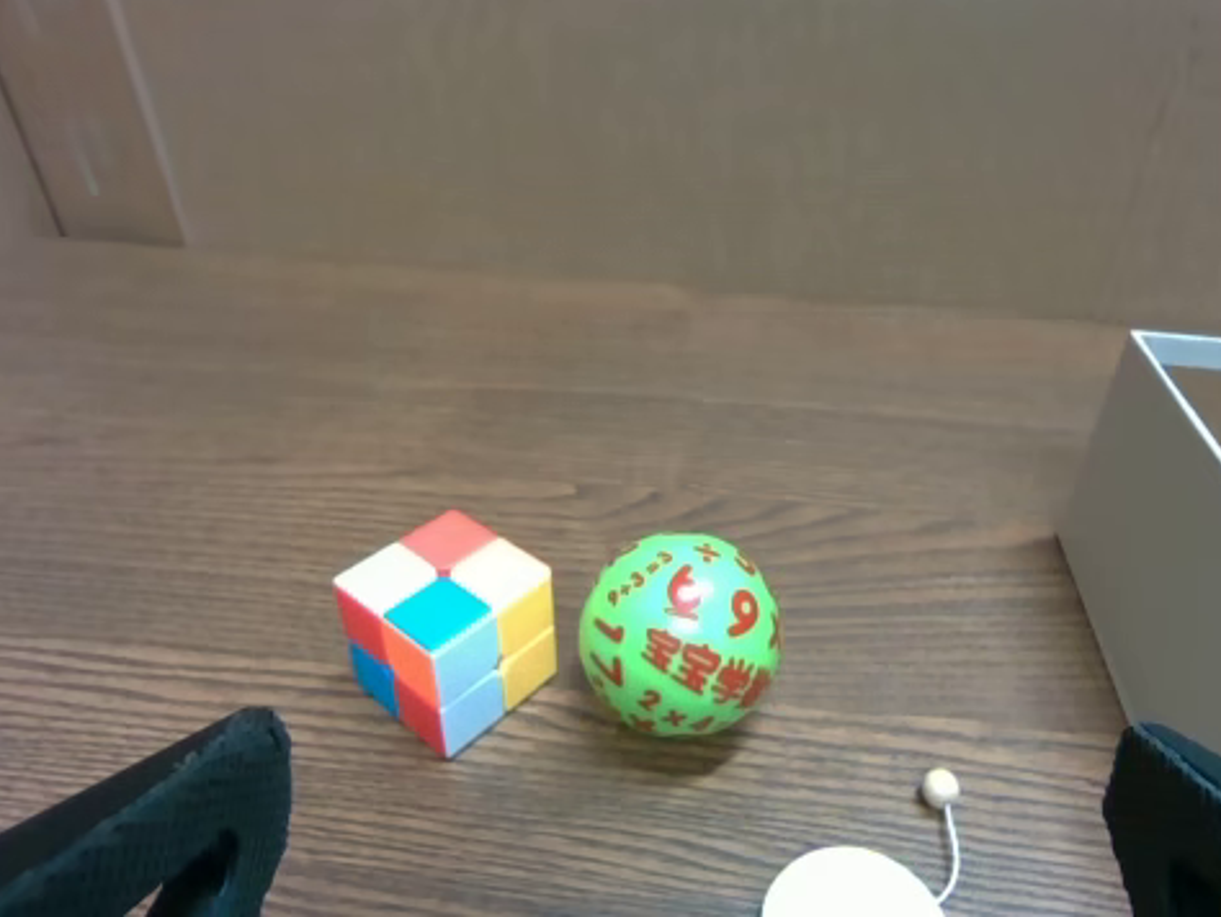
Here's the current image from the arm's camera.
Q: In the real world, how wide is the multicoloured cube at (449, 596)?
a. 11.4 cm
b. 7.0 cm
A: b
